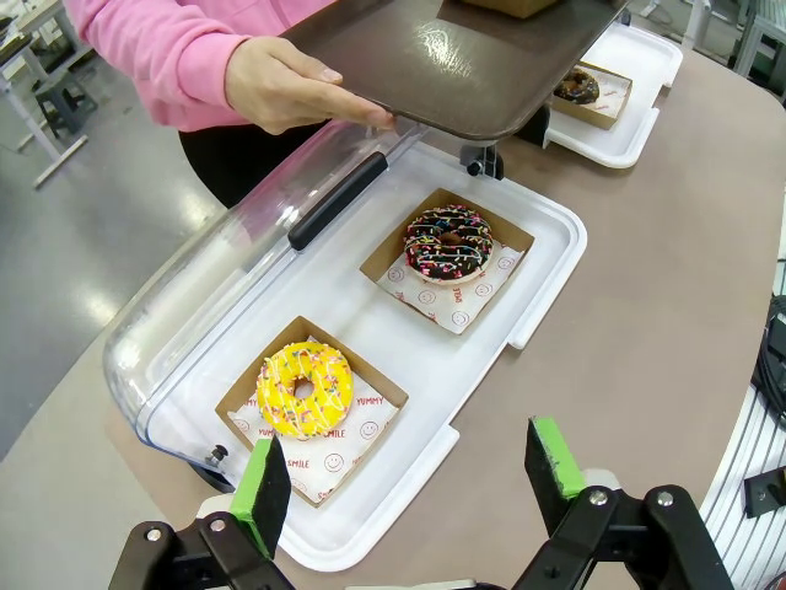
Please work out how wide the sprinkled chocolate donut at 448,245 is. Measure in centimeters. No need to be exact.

9 cm.

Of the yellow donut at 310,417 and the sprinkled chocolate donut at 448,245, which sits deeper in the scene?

The sprinkled chocolate donut.

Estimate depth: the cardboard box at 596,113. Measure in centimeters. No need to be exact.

55 cm.

